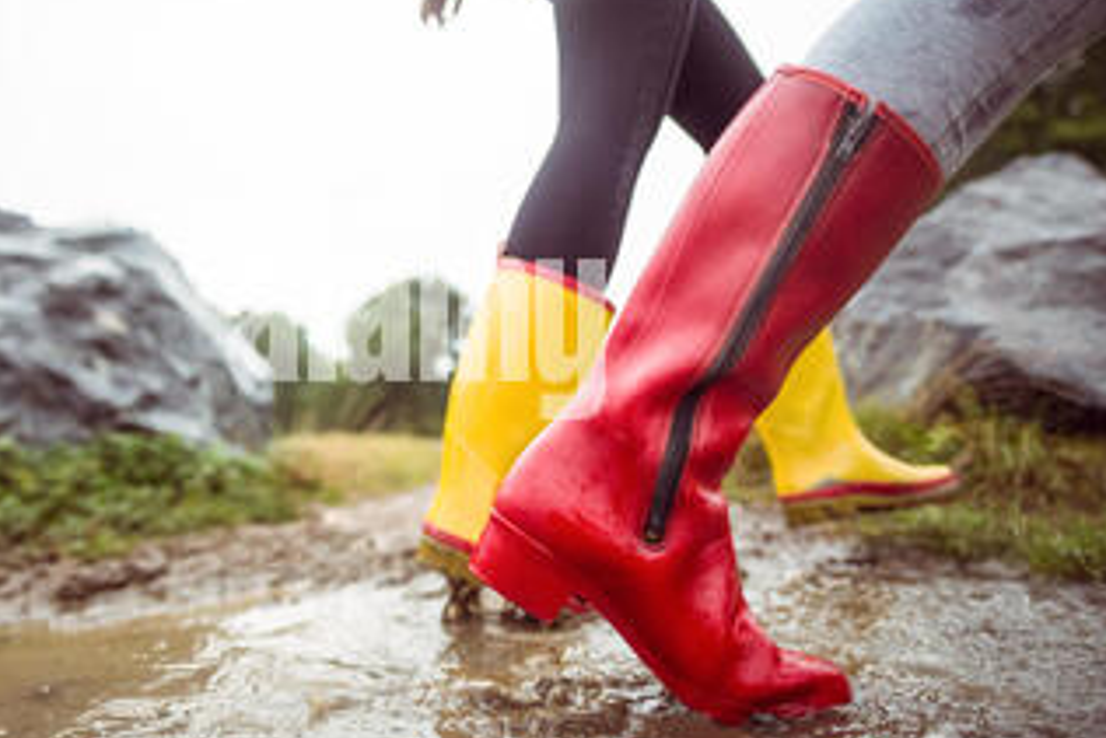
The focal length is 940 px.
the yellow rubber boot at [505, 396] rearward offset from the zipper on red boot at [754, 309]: 5.9 in
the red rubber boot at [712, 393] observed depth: 22.6 in
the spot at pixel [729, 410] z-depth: 22.6 in
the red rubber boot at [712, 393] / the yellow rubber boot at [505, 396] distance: 6.9 in
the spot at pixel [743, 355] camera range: 22.2 in
